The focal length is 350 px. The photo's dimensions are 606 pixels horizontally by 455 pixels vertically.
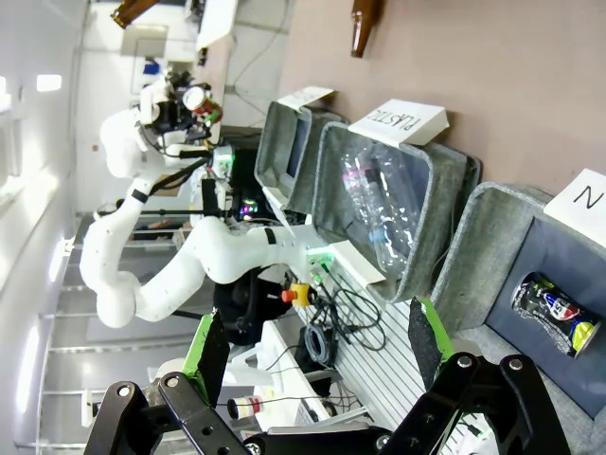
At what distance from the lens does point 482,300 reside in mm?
352

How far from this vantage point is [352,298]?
0.862 metres

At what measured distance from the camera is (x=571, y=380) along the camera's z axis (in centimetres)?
24.4

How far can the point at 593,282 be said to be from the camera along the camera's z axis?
23.2 cm

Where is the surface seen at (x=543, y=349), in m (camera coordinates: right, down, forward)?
(0.256, 0.116, 0.281)

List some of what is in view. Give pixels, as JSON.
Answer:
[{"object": "dark can", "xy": [556, 313]}]

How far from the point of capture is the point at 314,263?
3.160 ft

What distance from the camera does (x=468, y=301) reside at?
35.8 centimetres

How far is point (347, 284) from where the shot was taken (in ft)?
2.907

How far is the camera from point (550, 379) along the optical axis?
0.271m
